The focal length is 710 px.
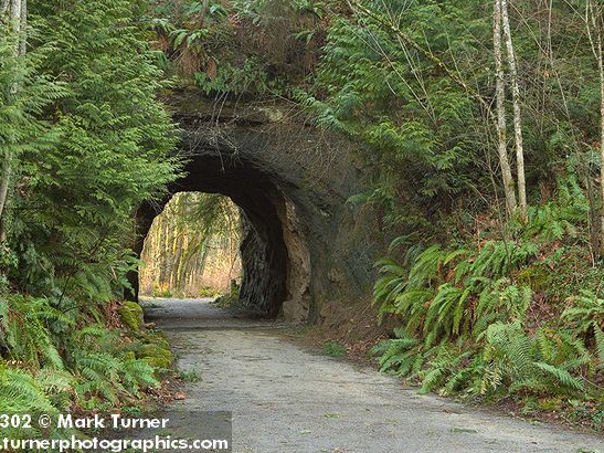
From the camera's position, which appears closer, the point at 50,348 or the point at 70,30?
the point at 50,348

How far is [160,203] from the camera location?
21963 millimetres

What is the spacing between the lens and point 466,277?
37.6 ft

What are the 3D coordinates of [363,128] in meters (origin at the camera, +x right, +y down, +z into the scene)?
(1.15, -1.82, 13.11)

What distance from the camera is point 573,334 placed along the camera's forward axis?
29.5 ft

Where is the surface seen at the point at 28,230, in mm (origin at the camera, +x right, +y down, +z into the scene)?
(-3284, 46, 8459)

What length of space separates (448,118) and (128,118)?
235 inches

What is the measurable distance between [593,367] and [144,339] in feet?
24.8

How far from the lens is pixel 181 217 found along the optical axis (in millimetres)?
33744

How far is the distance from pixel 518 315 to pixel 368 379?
2.46 metres

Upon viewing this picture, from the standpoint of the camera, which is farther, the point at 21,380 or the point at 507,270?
the point at 507,270

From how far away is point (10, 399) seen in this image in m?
5.32

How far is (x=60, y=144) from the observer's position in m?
8.10

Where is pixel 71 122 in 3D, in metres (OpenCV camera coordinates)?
(-2.65, -1.20, 8.10)

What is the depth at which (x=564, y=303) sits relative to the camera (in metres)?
9.69

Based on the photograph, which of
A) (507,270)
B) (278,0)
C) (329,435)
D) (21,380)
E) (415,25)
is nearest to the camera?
(21,380)

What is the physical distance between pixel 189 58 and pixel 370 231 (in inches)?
237

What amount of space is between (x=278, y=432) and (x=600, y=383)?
3928 millimetres

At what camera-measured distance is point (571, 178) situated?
12.0m

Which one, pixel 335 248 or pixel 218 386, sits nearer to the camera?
pixel 218 386

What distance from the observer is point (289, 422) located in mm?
7483

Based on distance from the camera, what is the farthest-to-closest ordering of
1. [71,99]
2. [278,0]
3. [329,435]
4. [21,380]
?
[278,0] → [71,99] → [329,435] → [21,380]

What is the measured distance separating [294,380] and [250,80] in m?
8.91
